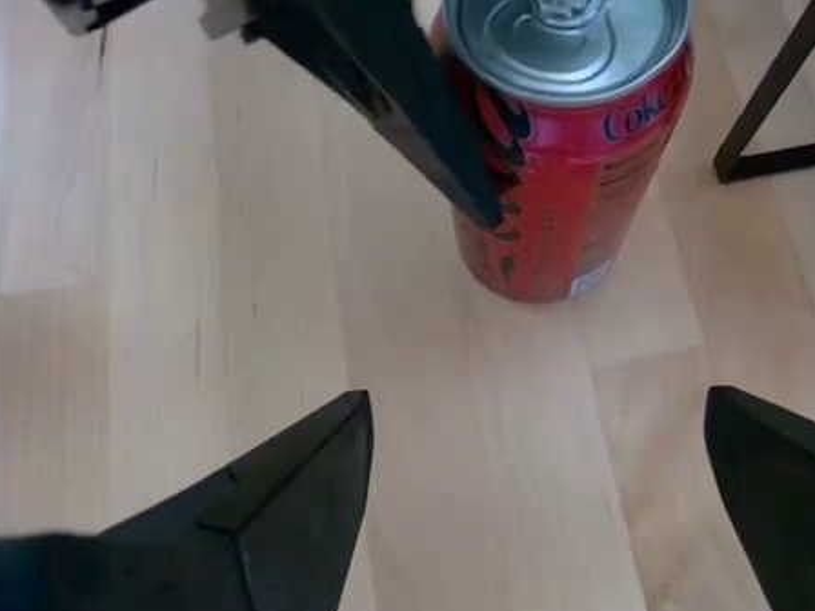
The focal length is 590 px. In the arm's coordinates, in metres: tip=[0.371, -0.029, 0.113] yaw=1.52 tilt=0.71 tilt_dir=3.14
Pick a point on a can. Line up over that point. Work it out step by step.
Can: at (570, 68)
Going straight down, the gripper lands at: (522, 484)
Offset right in the image ~ 0.009 m
Offset up in the image ~ 0.076 m
Image right, in the arm's axes = (cos(yaw), sin(yaw)) = (cos(1.52), sin(1.52)) = (0.051, 0.999)
Image up, in the arm's axes = (-sin(yaw), cos(yaw)) = (-0.999, 0.051)
Move = offset right * image right + offset up * image up = 0.009 * (0.051, 0.999) + 0.076 * (-0.999, 0.051) = (-0.075, 0.013) m
Goal = tip + move = (0.371, -0.029) + (-0.075, 0.013) = (0.296, -0.016) m
Length of the move = sqrt((-0.075)**2 + 0.013**2) = 0.076 m
Lined up already (within 0.02 m)? 0.076 >= 0.02, so no
